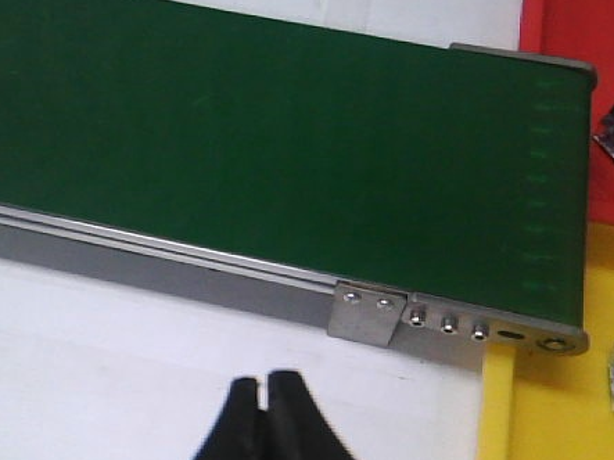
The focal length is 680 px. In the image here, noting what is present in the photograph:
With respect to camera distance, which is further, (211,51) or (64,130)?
(211,51)

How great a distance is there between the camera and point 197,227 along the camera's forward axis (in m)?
0.325

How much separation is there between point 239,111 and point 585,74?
0.607 ft

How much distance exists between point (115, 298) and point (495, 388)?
21.0 cm

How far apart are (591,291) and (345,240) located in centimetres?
15.5

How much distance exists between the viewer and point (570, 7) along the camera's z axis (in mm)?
492

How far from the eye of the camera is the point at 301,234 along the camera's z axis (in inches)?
12.81

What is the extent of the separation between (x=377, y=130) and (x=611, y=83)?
0.196 metres

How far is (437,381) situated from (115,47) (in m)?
0.253

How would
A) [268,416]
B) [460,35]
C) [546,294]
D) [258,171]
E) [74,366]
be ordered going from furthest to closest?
[460,35], [74,366], [258,171], [546,294], [268,416]

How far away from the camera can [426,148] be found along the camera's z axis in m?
0.350

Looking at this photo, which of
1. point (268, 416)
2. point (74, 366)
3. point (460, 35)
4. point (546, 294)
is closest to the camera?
point (268, 416)

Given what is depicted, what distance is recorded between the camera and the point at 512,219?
1.087 feet

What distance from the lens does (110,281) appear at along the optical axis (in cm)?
38.8

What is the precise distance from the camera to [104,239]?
0.330 metres

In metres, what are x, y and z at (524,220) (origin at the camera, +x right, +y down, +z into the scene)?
(0.103, -0.004, 0.331)

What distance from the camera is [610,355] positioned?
1.193 feet

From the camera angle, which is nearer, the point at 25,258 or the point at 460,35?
the point at 25,258

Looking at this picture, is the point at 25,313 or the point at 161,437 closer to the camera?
the point at 161,437

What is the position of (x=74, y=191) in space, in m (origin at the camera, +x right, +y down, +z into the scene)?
(-0.116, -0.019, 0.332)

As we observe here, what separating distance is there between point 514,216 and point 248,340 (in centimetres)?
15.4

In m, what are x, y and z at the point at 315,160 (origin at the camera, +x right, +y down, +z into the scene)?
(0.004, -0.035, 0.345)

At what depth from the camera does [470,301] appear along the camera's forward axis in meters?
0.311
